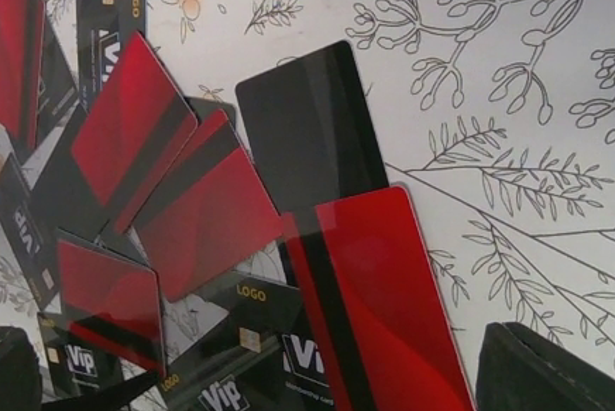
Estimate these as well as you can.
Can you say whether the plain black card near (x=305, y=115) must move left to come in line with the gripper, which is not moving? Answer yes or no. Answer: Yes
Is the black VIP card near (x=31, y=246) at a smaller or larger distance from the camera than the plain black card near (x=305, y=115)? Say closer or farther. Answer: Farther
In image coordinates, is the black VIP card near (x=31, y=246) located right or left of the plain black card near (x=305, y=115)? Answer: Left
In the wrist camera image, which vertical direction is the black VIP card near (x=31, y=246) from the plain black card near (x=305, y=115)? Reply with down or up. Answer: Down
